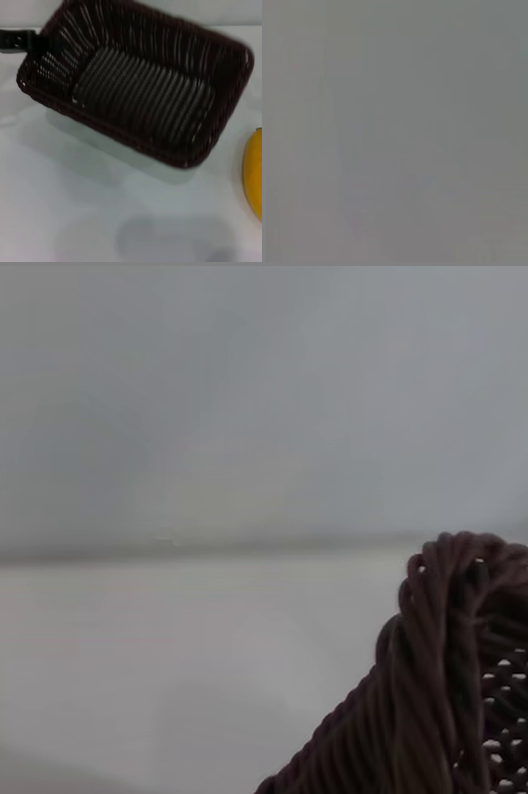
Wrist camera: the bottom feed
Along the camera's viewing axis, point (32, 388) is 14.5 inches out.
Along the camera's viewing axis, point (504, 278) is 19.1 inches out.
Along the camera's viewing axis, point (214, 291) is 15.1 inches out.
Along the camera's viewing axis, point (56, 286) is 13.2 inches out.
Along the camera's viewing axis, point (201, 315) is 15.3 inches out.
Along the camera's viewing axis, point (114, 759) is 15.9 inches out.
